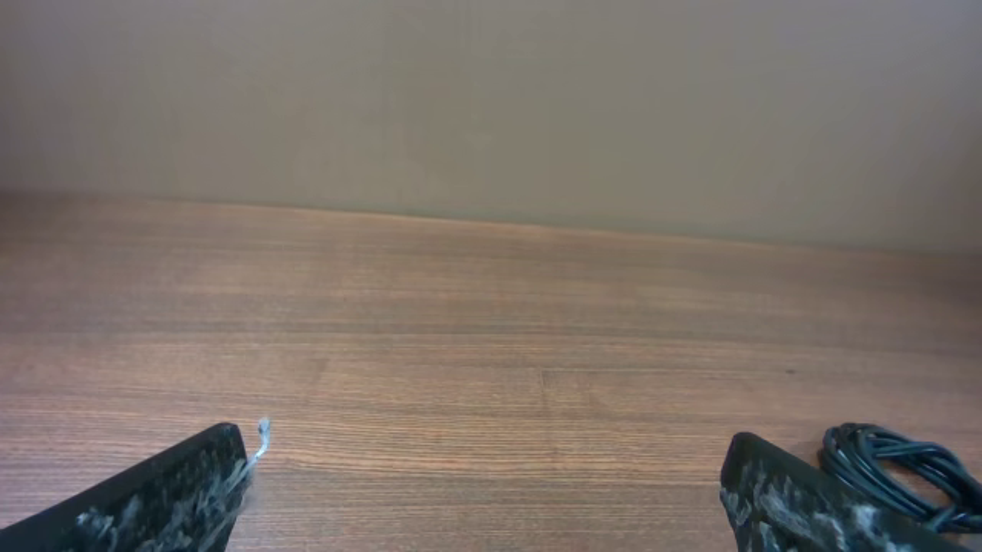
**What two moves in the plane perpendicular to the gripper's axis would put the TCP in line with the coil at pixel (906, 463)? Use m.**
Right: 0.28 m, then down: 0.19 m

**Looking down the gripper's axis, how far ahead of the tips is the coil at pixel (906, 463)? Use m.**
0.17 m

